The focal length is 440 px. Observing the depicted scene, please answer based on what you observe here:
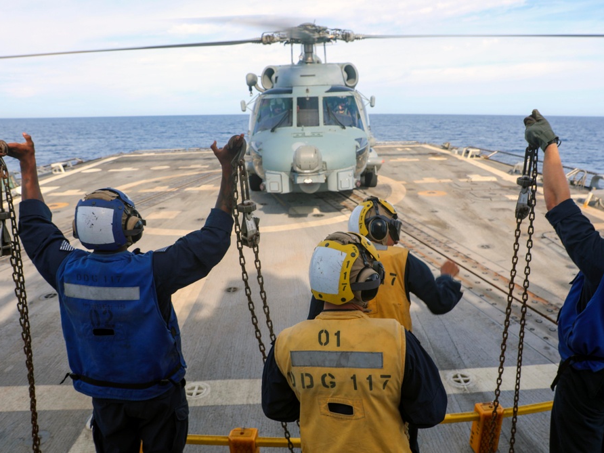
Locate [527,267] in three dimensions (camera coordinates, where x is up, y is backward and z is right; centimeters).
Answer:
(-29, -307, 160)

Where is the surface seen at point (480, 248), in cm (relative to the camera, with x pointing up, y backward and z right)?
(-42, -841, 345)

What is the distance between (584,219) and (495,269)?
17.1ft

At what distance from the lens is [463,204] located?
11.7 meters

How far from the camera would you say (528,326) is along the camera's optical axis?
5.59 meters

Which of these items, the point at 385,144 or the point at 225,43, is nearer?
the point at 225,43

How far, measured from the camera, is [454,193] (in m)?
12.9

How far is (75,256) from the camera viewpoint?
8.99 ft

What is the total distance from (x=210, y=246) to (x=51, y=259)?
1.03 meters

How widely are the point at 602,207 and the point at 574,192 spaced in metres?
1.75

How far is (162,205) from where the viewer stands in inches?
499

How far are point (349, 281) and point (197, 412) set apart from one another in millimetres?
2914

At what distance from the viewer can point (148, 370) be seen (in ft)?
8.98

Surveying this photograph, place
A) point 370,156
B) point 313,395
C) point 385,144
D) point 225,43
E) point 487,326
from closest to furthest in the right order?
point 313,395 → point 487,326 → point 225,43 → point 370,156 → point 385,144

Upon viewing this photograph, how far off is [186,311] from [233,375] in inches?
73.8

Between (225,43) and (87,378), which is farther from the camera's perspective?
(225,43)

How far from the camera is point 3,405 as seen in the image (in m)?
4.46

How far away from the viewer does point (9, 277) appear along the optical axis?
25.9ft

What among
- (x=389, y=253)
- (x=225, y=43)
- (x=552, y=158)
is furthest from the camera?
(x=225, y=43)

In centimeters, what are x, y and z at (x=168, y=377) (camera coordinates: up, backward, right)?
(-97, -283, -86)

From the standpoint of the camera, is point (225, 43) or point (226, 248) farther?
point (225, 43)

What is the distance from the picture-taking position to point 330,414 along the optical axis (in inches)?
80.7

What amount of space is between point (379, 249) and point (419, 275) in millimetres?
333
